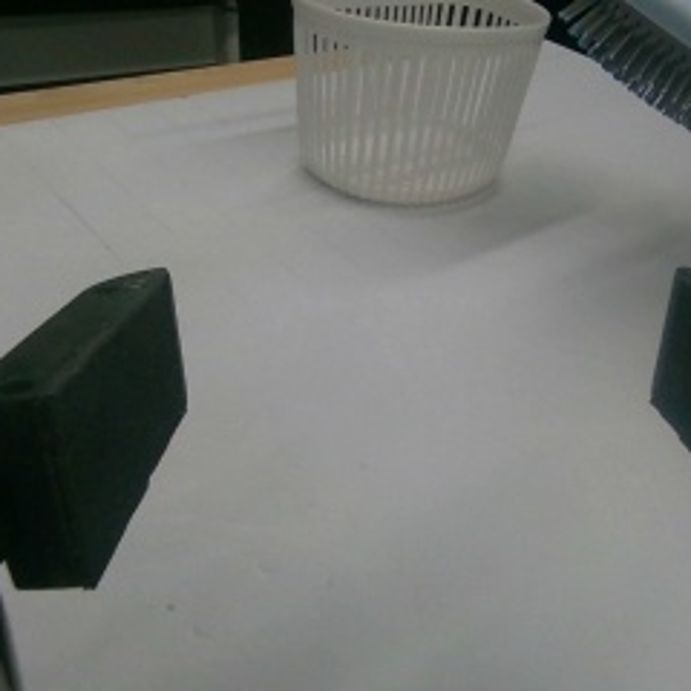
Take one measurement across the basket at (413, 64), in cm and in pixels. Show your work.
True size ≈ 12.2 cm
Edge pixels: (297, 102), (522, 102)
Size in pixels = 522 - 297 = 225 px
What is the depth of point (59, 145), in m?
0.357
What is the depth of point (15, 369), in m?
0.071
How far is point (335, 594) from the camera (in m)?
0.175
